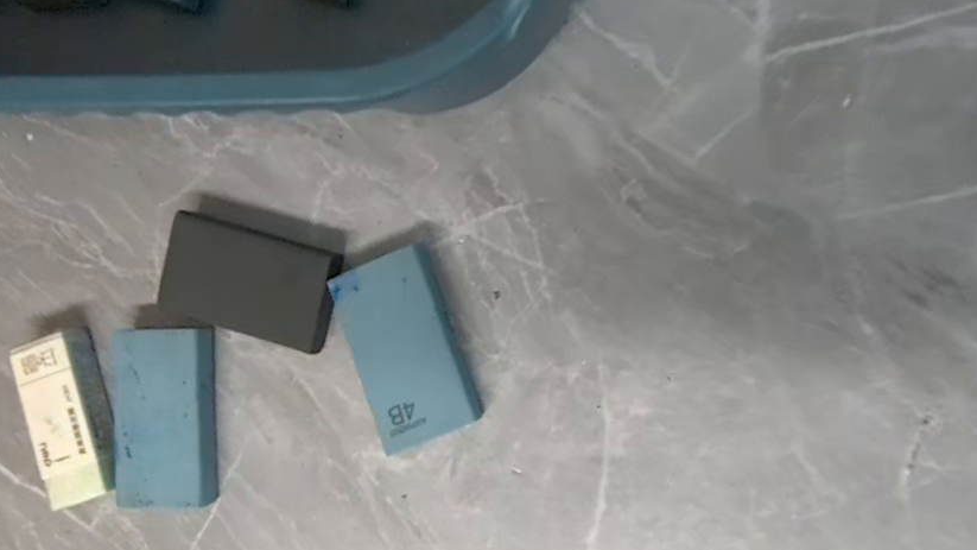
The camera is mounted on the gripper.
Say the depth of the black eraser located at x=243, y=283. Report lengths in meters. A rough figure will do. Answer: It's 0.21 m away.
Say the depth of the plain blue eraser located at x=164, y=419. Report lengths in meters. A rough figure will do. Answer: It's 0.21 m away.
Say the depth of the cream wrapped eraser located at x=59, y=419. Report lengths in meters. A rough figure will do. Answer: It's 0.21 m away.
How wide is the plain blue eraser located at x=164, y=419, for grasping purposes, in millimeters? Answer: 28 mm wide.
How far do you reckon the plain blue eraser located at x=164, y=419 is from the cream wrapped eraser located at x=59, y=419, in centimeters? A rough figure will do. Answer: Estimated: 3 cm.
